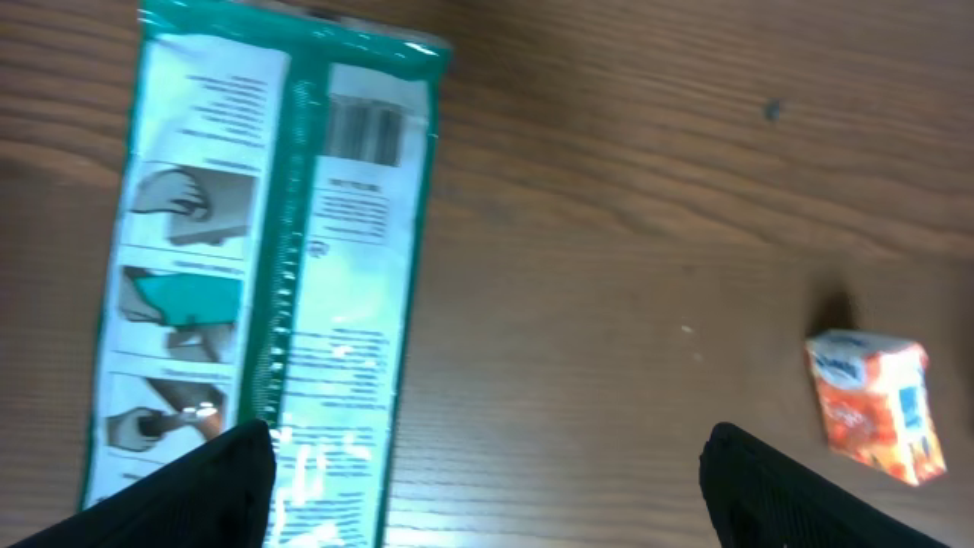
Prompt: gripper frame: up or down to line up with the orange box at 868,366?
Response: Down

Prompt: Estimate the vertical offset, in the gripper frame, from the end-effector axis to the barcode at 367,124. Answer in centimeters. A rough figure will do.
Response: 3 cm up

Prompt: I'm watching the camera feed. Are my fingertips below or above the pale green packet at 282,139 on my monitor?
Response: Below

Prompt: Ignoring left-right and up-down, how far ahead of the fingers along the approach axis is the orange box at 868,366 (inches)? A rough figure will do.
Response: 6 in

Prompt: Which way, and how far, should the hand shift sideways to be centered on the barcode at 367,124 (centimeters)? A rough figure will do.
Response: 6 cm left

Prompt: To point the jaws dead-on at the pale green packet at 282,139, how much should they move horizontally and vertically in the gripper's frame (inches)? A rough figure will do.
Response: 4 in left; 1 in up

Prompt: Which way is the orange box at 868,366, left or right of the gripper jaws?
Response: Right

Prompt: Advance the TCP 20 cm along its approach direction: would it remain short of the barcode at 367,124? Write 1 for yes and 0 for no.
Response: 0

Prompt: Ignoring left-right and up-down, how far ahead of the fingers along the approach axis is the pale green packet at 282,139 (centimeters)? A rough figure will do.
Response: 16 cm

